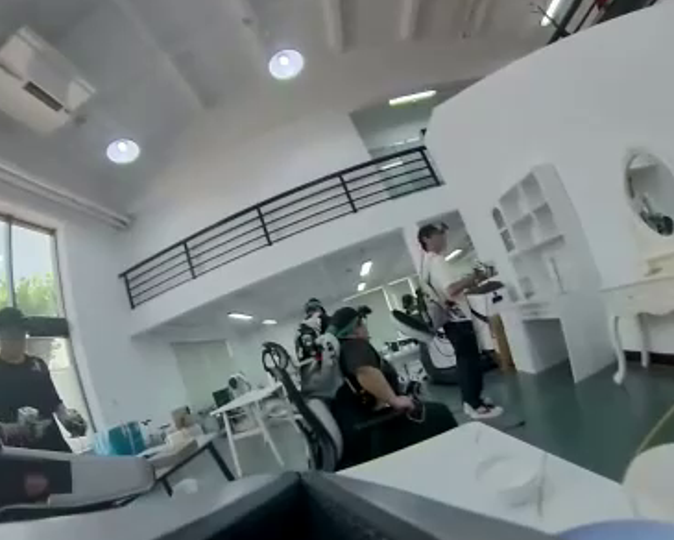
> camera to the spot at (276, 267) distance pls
It's about 442 centimeters away.
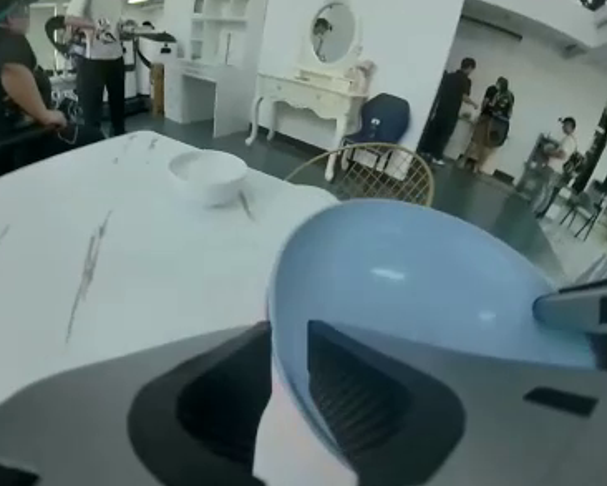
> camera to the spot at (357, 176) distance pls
It's about 220 centimeters away.
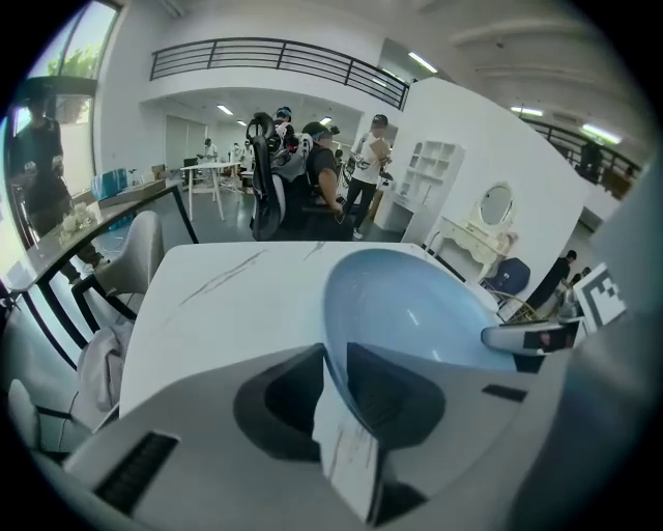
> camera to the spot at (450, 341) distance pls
It's about 16 centimeters away.
